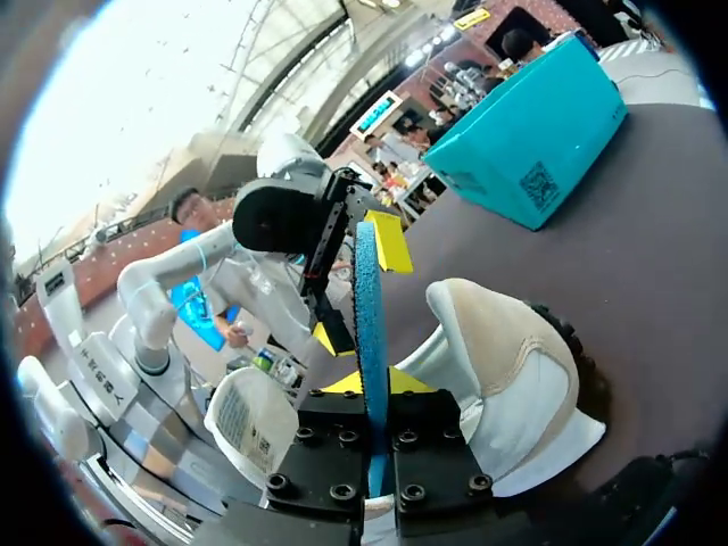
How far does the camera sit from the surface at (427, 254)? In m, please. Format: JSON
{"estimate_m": 0.501}

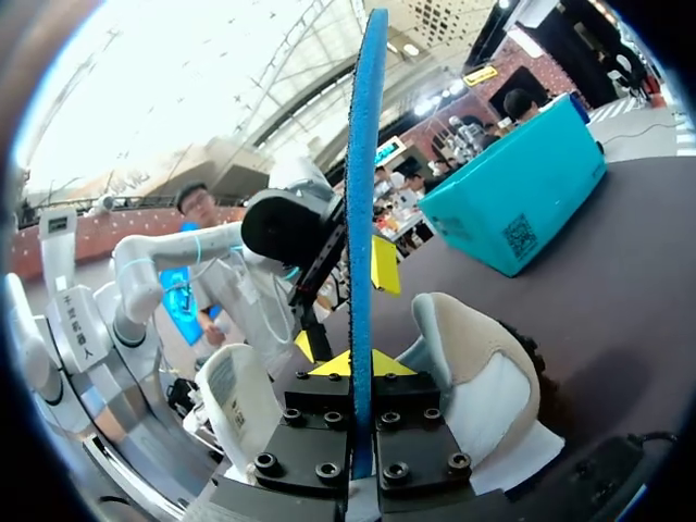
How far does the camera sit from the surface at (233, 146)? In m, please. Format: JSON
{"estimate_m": 4.431}

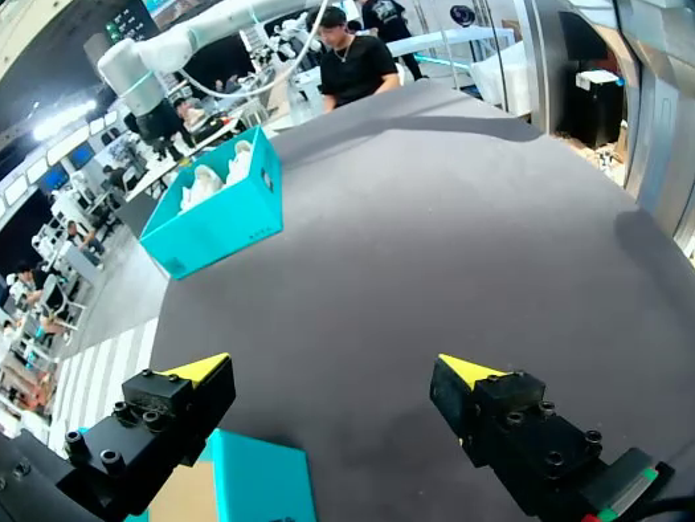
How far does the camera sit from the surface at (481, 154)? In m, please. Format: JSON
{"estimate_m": 0.503}

